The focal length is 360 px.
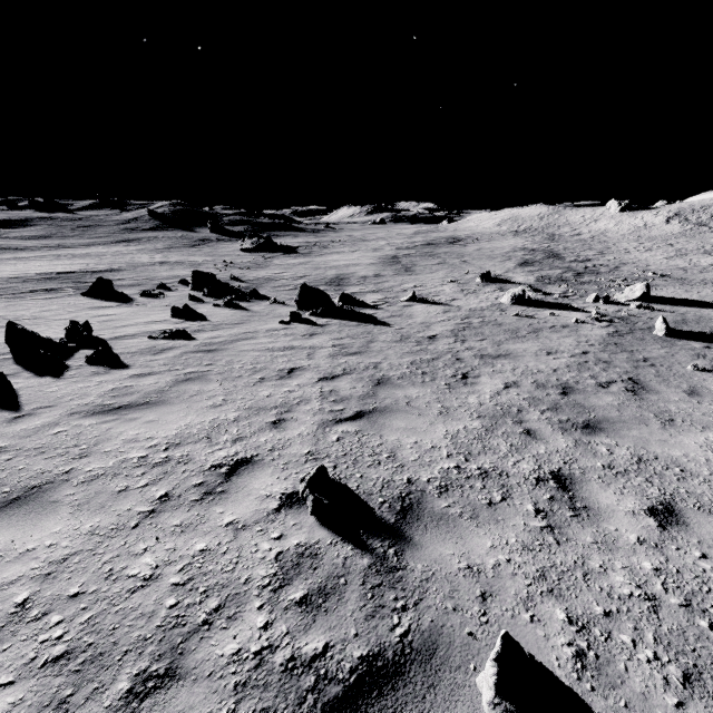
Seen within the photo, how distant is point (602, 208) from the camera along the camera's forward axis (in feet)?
239

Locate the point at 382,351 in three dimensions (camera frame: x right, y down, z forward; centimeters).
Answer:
(76, -15, 1041)

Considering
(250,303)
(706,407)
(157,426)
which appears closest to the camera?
(157,426)

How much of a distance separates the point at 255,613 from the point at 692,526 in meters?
4.57

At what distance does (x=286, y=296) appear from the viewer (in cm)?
2117

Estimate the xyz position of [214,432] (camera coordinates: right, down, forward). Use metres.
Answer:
(-2.14, 1.15, 5.36)

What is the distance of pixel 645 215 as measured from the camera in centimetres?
6150

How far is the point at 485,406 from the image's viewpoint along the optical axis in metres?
6.85

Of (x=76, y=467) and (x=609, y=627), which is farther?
(x=76, y=467)

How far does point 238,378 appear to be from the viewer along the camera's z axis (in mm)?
7848

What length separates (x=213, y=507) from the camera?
373 cm

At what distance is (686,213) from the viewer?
5728 cm

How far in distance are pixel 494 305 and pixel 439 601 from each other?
1728 cm

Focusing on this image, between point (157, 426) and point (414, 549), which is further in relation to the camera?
point (157, 426)

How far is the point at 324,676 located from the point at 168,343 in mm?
10517

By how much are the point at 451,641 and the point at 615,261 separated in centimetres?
4207

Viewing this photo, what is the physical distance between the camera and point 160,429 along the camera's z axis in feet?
17.8

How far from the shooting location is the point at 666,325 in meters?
12.9

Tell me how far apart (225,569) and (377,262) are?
37.2 m

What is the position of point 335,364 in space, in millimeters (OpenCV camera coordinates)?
(-520, 211, 9000)

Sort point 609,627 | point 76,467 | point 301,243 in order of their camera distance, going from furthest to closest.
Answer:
point 301,243
point 76,467
point 609,627

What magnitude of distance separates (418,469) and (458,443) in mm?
1050

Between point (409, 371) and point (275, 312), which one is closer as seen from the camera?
point (409, 371)
